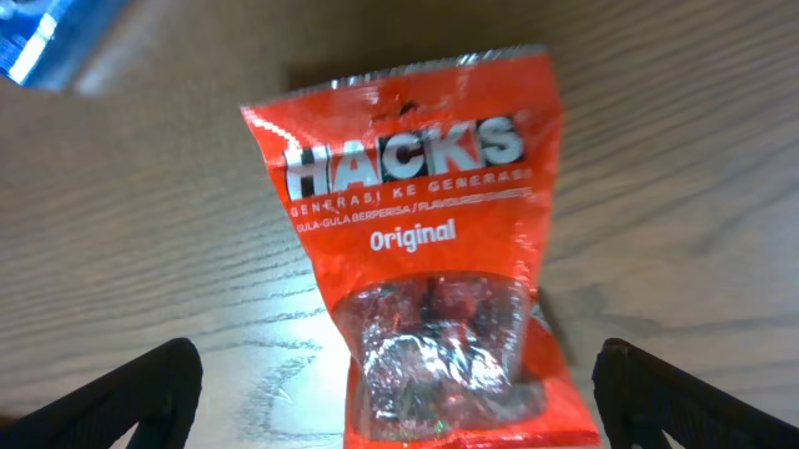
Prompt: Check whether the end effector's approach axis comes within 2 centimeters of the red snack bag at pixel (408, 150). Answer yes or no.
Response: No

Prompt: Along the approach axis only, how far from the fingertips to the red snack bag?
Response: ~7 centimeters

